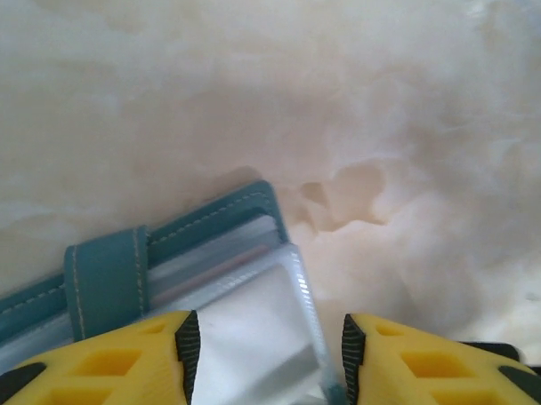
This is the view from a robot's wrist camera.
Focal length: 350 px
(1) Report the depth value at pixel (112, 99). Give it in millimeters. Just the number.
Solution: 100
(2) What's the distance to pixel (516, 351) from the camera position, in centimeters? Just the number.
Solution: 13.6
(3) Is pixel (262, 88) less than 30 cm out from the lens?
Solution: yes
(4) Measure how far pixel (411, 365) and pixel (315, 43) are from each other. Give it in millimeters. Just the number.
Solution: 105
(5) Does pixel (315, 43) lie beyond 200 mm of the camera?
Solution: no
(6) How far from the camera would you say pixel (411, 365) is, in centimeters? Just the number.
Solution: 7.2
